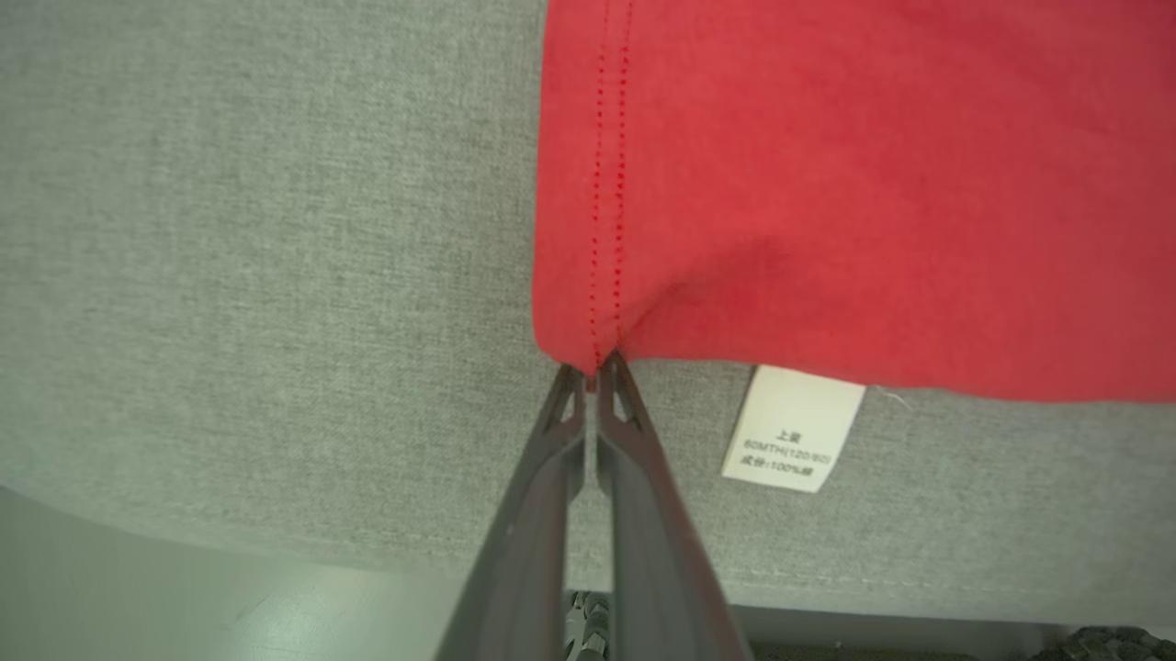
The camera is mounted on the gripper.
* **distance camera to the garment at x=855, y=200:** 9.4 cm
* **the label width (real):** 2.7 cm
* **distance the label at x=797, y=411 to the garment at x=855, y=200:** 4.9 cm
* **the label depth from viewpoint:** 10.4 cm
